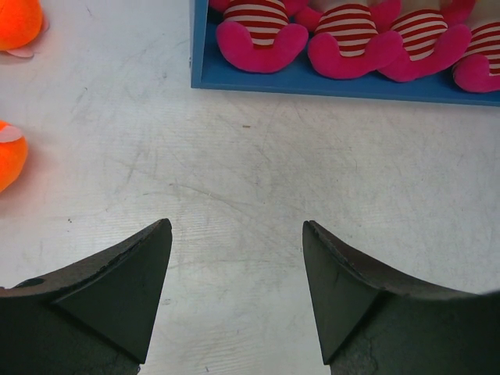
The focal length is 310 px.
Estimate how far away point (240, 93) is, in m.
0.411
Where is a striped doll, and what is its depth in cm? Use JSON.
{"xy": [436, 41], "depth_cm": 39.4}
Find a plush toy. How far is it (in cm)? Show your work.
Position in the image: (259, 41)
Edge pixels: (216, 36), (308, 36)
Apparent size = 308 - 216 = 92 px
Real size ≈ 10.5 cm
Depth = focal length · real size / apparent size = 310 · 10.5 / 92 = 35.4 cm
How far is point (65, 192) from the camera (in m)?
0.335
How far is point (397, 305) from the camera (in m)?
0.056
